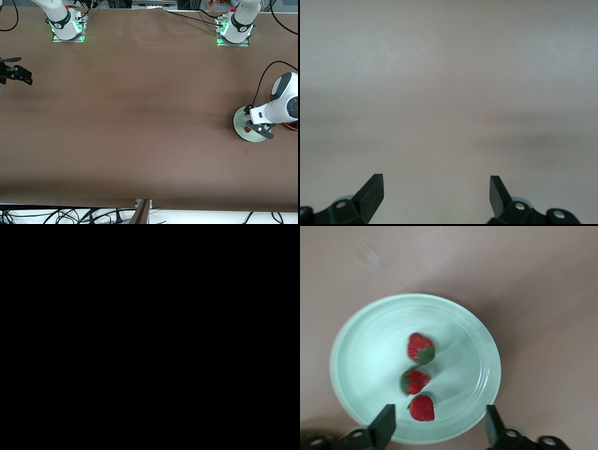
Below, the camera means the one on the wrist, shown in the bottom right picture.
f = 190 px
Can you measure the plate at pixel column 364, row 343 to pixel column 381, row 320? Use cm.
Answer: around 4 cm
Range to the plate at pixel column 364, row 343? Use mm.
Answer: around 228 mm
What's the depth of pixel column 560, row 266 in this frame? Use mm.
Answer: around 215 mm
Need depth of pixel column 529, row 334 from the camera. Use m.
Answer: around 0.24 m
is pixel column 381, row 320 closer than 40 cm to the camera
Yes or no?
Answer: yes
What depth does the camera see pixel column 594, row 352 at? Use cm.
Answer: around 25 cm
